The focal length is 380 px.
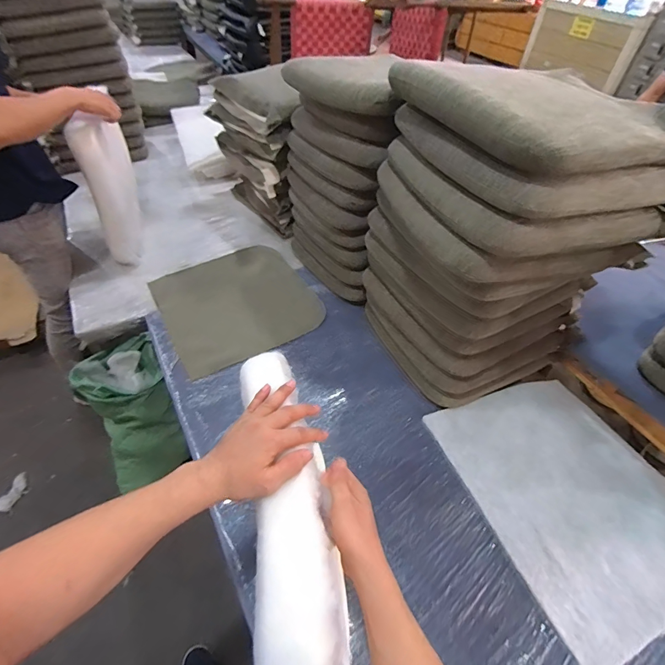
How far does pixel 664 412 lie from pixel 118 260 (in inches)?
67.62

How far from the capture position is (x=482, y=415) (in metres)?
1.017

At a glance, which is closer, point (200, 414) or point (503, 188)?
point (503, 188)

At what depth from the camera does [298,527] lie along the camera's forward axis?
1.452ft

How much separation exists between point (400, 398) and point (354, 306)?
38.1cm

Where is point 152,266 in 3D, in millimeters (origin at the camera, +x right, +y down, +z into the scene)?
(-656, -241, 1388)

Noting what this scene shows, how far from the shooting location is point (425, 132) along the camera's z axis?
0.734m

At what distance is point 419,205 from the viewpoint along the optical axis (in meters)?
0.763

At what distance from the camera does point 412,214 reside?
77.4 cm

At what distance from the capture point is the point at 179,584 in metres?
1.289

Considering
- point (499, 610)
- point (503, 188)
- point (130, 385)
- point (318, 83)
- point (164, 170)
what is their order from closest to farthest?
point (503, 188) < point (499, 610) < point (318, 83) < point (130, 385) < point (164, 170)

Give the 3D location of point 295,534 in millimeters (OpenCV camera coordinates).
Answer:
(-43, 232, 437)

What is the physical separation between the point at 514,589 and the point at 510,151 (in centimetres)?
80.5

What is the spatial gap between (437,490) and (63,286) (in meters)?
1.337

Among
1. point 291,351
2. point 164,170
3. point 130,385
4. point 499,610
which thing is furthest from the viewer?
point 164,170

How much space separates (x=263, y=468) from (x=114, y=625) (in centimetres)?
122.3

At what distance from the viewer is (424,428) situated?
3.227 ft

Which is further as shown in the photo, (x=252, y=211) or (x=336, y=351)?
(x=252, y=211)

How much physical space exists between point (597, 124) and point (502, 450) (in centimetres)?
70.7

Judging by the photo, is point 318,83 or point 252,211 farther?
point 252,211

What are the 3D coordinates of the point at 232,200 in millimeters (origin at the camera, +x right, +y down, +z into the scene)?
(-460, -610, 1756)

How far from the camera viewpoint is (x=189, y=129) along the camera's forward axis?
1.897 m

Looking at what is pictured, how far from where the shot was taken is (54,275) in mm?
1287
